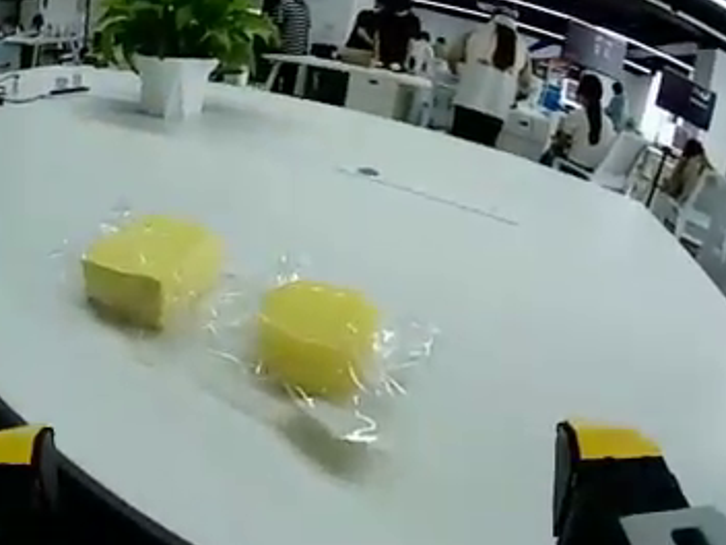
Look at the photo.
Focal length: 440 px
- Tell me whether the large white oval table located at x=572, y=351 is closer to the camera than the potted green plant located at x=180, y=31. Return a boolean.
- true
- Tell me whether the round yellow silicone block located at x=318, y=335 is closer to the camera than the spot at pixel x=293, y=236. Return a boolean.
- true
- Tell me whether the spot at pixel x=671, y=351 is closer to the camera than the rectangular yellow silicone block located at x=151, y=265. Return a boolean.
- false
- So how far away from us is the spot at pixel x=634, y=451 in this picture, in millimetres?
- 88 millimetres, roughly.
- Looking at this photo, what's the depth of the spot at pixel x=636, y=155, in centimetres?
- The camera is 234.4 centimetres from the spot at pixel x=636, y=155.
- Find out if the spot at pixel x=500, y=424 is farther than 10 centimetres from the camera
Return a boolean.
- true
